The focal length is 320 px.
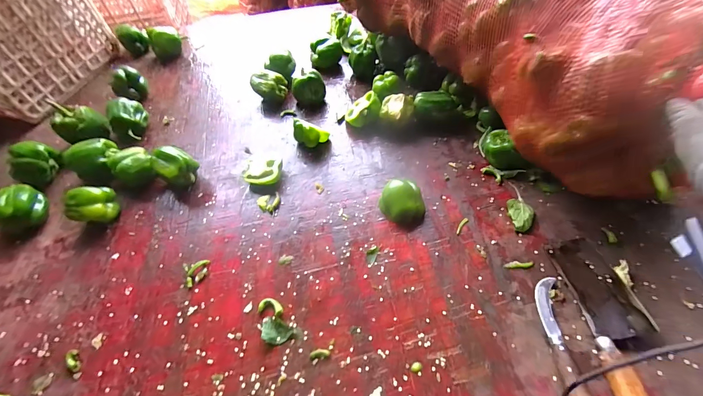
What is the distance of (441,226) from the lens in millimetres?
556

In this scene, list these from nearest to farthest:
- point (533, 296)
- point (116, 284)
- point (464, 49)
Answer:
point (533, 296) → point (116, 284) → point (464, 49)

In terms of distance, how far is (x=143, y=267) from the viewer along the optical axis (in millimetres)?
544

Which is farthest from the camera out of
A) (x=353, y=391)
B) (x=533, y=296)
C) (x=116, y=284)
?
(x=116, y=284)

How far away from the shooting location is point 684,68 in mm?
400

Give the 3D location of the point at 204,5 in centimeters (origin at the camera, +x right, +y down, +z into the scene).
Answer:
(-84.7, -110.9, 185.9)

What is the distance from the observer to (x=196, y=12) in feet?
6.023

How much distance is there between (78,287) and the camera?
52.8 centimetres

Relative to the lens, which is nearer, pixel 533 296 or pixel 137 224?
pixel 533 296

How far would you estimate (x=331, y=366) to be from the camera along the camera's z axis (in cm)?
43.6

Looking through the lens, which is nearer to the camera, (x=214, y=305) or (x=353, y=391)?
(x=353, y=391)

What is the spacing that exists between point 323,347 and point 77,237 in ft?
1.645

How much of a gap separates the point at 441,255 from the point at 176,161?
0.498m

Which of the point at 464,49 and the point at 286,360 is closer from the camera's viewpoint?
the point at 286,360

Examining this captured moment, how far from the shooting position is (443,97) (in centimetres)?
66.6

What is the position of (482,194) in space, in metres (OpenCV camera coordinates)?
(0.242, -0.007, 0.591)

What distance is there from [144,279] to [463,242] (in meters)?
0.533

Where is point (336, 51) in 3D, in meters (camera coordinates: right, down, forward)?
(-0.039, -0.383, 0.841)

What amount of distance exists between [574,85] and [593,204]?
256mm

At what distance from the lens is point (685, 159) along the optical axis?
354mm

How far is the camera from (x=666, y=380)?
0.404m

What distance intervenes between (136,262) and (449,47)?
67.8 cm

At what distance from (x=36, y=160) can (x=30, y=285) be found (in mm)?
245
